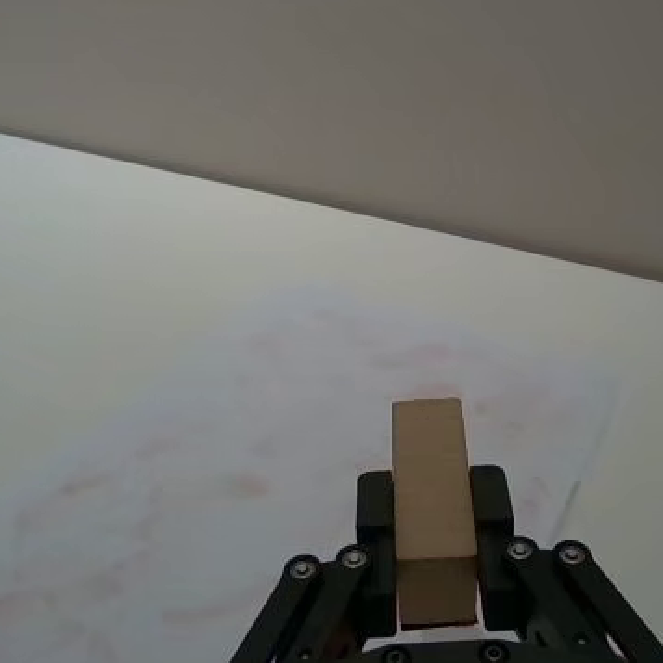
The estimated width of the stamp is 2 centimetres.
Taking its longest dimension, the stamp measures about 5 centimetres.
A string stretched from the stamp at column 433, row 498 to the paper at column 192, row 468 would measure 17 centimetres.
